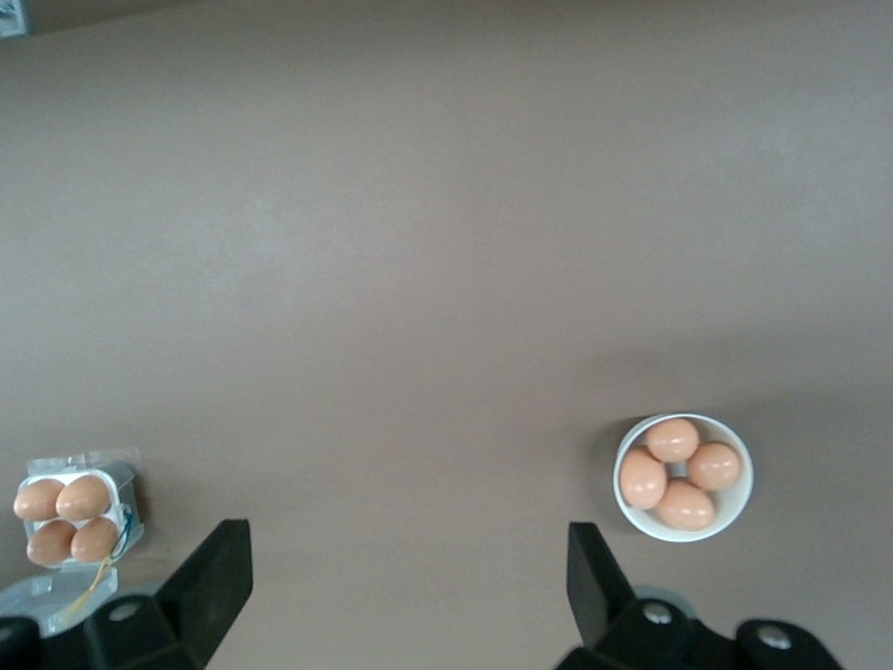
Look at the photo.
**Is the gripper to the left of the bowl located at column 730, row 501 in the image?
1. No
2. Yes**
2

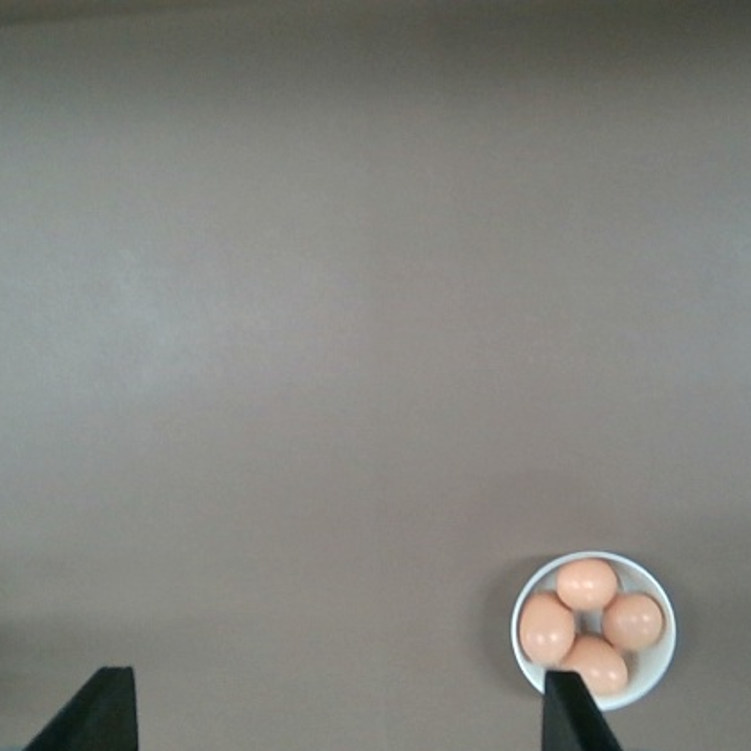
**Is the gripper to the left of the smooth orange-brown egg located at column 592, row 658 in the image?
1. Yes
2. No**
1

